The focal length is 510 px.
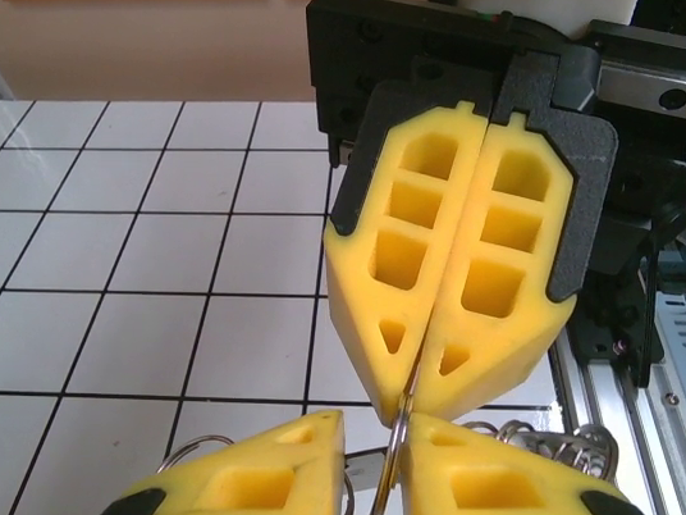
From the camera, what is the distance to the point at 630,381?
39.4 cm

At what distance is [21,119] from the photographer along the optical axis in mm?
654

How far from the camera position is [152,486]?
68 mm

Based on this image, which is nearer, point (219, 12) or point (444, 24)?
point (444, 24)

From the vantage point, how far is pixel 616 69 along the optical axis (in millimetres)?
119

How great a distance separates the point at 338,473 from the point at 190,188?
1.692 feet

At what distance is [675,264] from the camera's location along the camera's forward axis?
1.502 ft

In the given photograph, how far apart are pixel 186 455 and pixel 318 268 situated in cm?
19.5

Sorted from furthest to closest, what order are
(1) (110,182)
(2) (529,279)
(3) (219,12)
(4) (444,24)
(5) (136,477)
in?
(3) (219,12) → (1) (110,182) → (5) (136,477) → (4) (444,24) → (2) (529,279)

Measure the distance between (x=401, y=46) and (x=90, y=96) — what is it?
2.428ft

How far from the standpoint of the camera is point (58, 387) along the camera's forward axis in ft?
1.394

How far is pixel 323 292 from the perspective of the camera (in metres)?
0.467

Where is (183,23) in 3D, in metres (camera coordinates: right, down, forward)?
(-0.202, -0.297, 0.646)

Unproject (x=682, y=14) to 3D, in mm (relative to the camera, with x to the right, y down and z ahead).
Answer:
(132, -94, 189)

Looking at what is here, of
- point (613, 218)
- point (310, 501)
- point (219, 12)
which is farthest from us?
point (219, 12)

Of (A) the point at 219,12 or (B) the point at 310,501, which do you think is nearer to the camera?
(B) the point at 310,501

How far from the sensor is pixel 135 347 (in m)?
0.443

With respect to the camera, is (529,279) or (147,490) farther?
(529,279)

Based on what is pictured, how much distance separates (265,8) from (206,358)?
0.436 m

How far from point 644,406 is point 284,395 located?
283 millimetres

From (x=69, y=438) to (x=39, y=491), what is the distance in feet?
0.127

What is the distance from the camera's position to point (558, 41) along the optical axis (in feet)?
0.376

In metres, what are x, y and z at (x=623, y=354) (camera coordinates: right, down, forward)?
(0.229, 0.079, 0.401)
